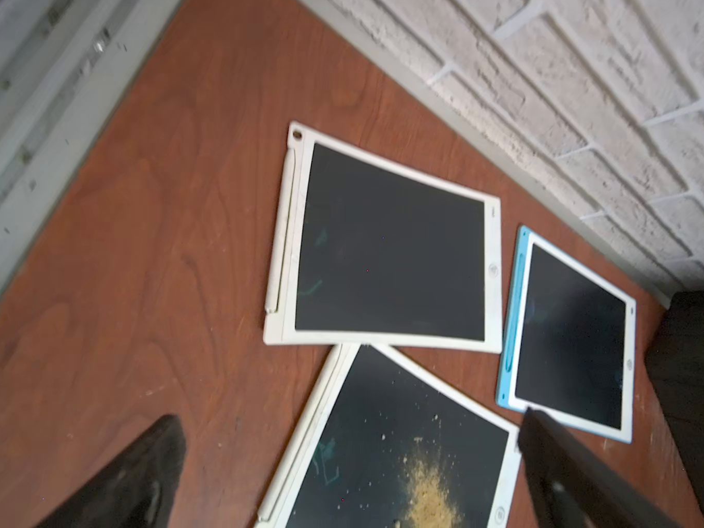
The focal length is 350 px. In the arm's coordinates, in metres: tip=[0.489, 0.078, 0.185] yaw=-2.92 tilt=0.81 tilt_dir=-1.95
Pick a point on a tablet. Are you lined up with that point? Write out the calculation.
Tablet: at (567, 361)
Spot straight below the gripper: (227, 346)
Offset right in the image: about 0.402 m
Offset up in the image: about -0.046 m
Image right, in the arm's axes = (cos(yaw), sin(yaw)) = (cos(-2.92), sin(-2.92)) = (-0.976, -0.220)
Image up, in the arm's axes = (-sin(yaw), cos(yaw)) = (0.220, -0.976)
Move = offset right * image right + offset up * image up = 0.402 * (-0.976, -0.220) + (-0.046) * (0.220, -0.976) = (-0.402, -0.044) m
New position = tip + move = (0.489, 0.078) + (-0.402, -0.044) = (0.087, 0.034) m
Distance to move = sqrt((-0.402)^2 + (-0.044)^2) = 0.404 m
Lined up (within 0.02 m)? 0.404 >= 0.02, so no
